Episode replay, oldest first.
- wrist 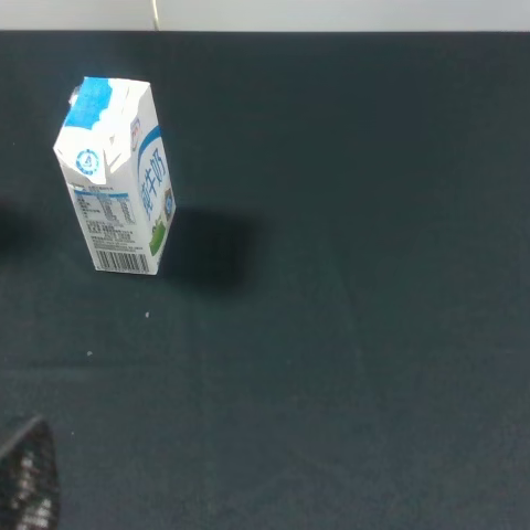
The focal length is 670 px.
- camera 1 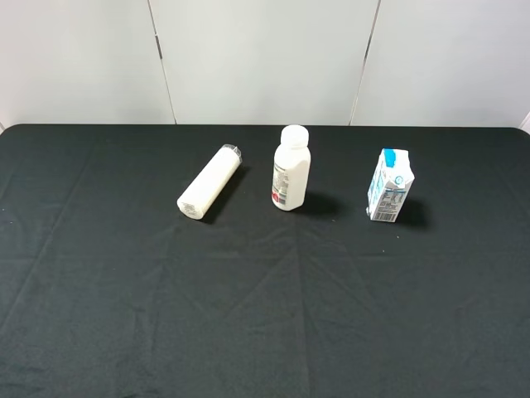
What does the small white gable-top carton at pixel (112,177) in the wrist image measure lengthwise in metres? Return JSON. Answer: {"result_m": 0.126}
